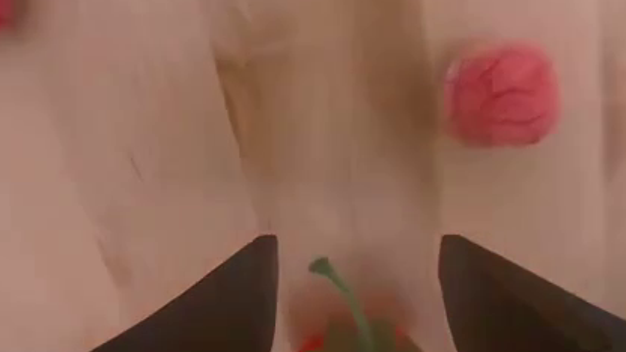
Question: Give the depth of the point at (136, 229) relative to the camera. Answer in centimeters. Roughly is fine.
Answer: 13 cm.

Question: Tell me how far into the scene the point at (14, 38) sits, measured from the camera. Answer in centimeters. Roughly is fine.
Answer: 12 cm.

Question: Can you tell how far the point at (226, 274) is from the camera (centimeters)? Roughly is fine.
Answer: 8 cm.

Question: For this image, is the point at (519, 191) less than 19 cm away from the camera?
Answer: Yes.

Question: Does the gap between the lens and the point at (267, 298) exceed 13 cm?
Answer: No.

